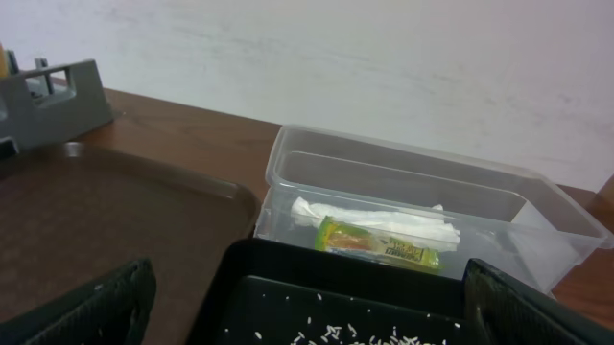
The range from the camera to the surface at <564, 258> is 28.6 cm.
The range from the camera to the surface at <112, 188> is 36.5 cm.
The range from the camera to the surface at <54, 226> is 30.1 cm.
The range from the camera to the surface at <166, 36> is 56.6 cm.
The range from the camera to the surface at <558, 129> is 56.8 cm.
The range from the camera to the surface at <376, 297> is 29.5 cm.
